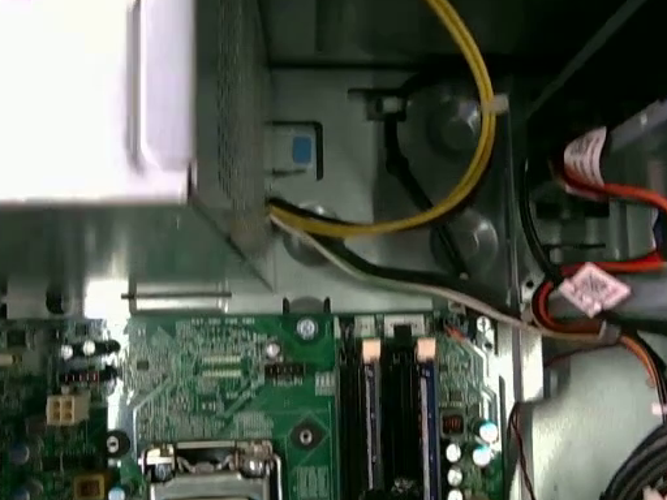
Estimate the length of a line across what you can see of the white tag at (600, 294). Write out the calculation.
Actual span ≈ 1.4 cm
Edge pixels: (575, 275), (614, 305)
Span in pixels = √((614 - 575)² + (305 - 275)²) = 49 px
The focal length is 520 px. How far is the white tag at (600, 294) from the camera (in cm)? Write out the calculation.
Distance = focal length · actual span / span in pixels = 520 · 1.4 / 49 = 14.9 cm
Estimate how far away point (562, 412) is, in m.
0.232
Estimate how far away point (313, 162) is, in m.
0.224
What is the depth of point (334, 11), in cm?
18.3
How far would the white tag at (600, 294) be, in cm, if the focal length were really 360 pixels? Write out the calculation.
Distance = focal length · actual span / span in pixels = 360 · 1.4 / 49 = 10.3 cm
